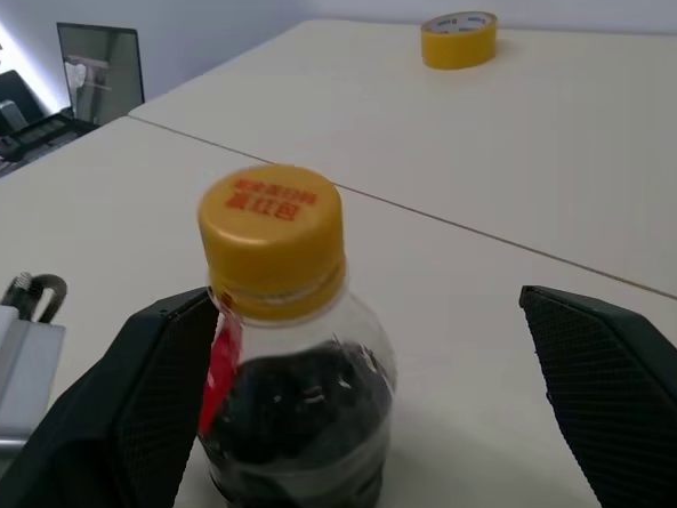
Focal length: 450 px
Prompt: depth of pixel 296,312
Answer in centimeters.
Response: Roughly 9.0 cm.

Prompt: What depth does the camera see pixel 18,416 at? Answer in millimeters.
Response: Roughly 113 mm.

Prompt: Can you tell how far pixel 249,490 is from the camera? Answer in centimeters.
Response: Roughly 12.1 cm.

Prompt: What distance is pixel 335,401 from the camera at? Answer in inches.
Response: Roughly 4.4 in.

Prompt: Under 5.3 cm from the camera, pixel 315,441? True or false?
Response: False.

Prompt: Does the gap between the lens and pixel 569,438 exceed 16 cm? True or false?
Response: False.

